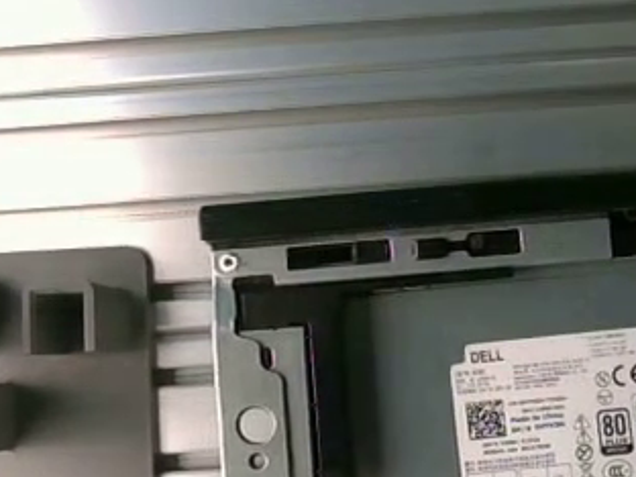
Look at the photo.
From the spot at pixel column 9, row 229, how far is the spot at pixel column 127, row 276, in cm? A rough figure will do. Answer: 6 cm
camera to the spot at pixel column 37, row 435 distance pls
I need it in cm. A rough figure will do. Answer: 38 cm
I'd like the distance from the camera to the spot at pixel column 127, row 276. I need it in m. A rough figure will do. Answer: 0.38 m
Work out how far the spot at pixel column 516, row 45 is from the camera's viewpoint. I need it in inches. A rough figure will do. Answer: 15 in
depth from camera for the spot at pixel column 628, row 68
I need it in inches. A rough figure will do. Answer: 15 in
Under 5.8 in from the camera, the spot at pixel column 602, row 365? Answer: No
